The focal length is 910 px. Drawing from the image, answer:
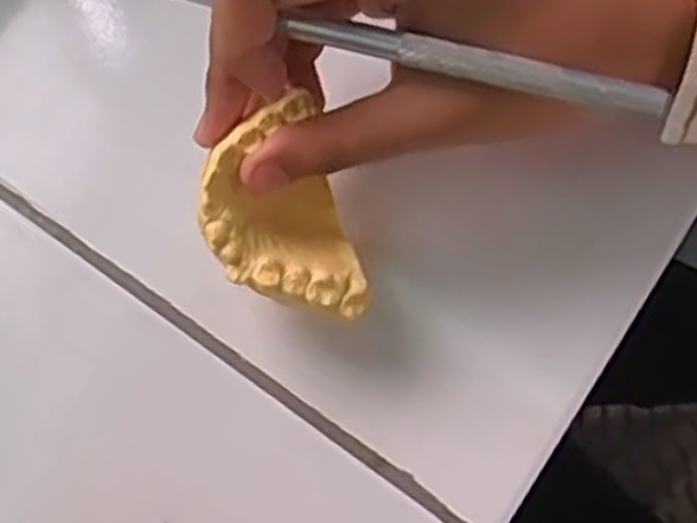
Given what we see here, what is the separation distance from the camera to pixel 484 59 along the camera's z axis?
0.232 m

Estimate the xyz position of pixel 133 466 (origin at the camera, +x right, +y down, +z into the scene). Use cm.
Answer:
(-6.8, 6.4, 28.7)

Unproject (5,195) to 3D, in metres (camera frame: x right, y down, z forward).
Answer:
(-0.120, -0.023, 0.308)

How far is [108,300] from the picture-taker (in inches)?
11.78

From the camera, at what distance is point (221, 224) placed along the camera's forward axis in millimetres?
258

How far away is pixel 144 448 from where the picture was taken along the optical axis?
0.289 m

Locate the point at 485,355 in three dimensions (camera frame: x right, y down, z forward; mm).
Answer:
(42, 29, 297)

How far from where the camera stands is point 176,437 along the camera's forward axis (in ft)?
0.952

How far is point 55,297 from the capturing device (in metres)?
0.300

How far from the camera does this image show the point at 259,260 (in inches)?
10.29

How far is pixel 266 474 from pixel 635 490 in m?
0.223

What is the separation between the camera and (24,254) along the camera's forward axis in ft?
0.993

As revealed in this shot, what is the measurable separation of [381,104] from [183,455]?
0.418 ft

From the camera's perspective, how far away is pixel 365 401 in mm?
294

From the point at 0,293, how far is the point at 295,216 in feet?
0.348

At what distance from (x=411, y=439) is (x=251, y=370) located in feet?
0.179

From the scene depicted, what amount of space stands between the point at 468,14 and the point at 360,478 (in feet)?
0.471
